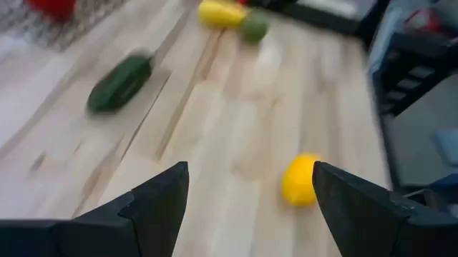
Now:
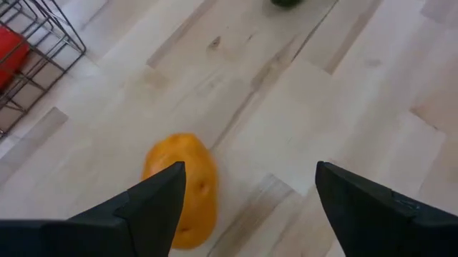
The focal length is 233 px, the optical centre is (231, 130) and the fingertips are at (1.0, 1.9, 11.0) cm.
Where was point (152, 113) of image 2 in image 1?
out of view
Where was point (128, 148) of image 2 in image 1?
out of view
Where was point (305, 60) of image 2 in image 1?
[135, 153]
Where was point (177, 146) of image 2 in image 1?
out of view
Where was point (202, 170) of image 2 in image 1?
out of view
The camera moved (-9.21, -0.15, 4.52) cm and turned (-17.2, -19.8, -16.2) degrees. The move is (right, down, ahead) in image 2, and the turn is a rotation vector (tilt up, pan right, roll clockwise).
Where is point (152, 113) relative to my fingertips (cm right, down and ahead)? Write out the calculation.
Same point in image 1: out of view, so can't triangulate
Depth ≈ 24.4 cm
Right of the camera = (x - centre x) * depth / focal length = (152 - 231) * 24.4 / 233 = -8.3 cm
Down from the camera = (y - centre y) * depth / focal length = (113 - 130) * 24.4 / 233 = -1.8 cm
From the fingertips = (right, down, depth) - fingertips = (-8.3, -1.8, 24.4) - (1.0, 1.9, 11.0) = (-9.3, -3.7, 13.4) cm
Between the fingers? no
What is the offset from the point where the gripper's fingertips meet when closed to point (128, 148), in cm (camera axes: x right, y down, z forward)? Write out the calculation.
Same point in image 1: out of view, so can't triangulate
Depth ≈ 23.5 cm
Right of the camera = (x - centre x) * depth / focal length = (128 - 231) * 23.5 / 233 = -10.4 cm
Down from the camera = (y - centre y) * depth / focal length = (148 - 130) * 23.5 / 233 = 1.8 cm
From the fingertips = (right, down, depth) - fingertips = (-10.4, 1.8, 23.5) - (1.0, 1.9, 11.0) = (-11.4, -0.1, 12.5) cm
Between the fingers? no
